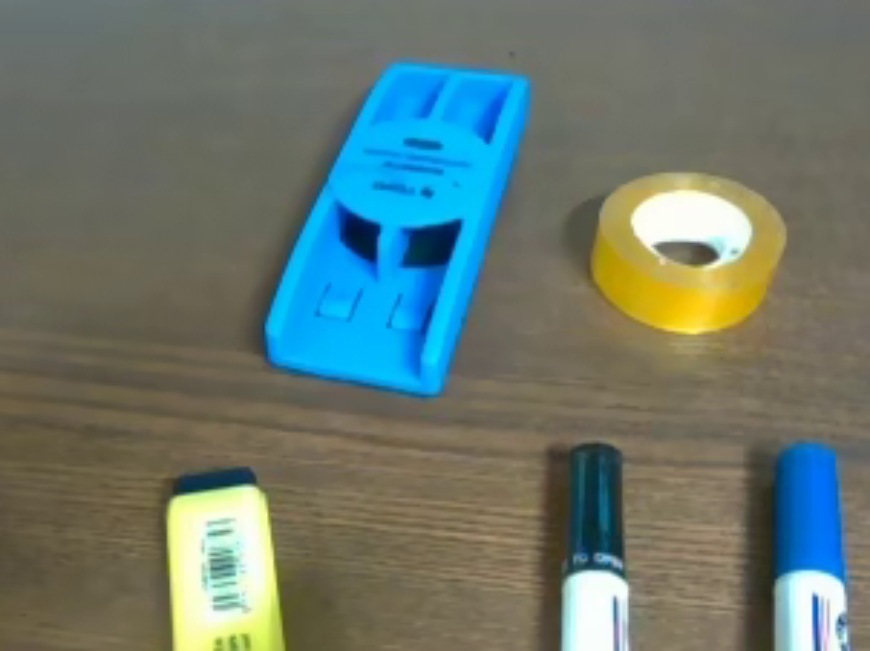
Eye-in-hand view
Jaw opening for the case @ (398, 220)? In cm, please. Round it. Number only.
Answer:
6
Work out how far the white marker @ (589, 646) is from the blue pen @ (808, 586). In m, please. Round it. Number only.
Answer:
0.05
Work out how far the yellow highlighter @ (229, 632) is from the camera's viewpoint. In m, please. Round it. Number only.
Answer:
0.21
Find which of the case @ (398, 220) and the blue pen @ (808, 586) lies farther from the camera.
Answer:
case
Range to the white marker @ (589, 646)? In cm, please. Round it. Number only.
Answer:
21
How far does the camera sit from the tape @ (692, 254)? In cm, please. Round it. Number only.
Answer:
30
